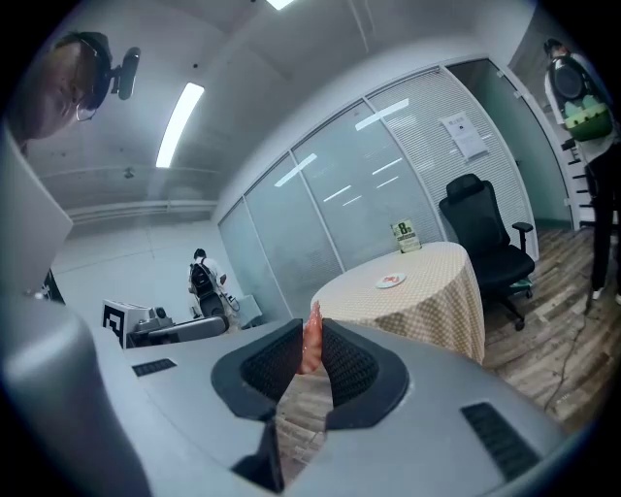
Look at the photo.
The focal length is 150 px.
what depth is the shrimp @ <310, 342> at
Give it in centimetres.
10.0 centimetres
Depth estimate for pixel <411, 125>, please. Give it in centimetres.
102.4 centimetres
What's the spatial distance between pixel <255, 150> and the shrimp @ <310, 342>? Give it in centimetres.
261.9 centimetres
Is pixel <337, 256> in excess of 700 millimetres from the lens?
Yes
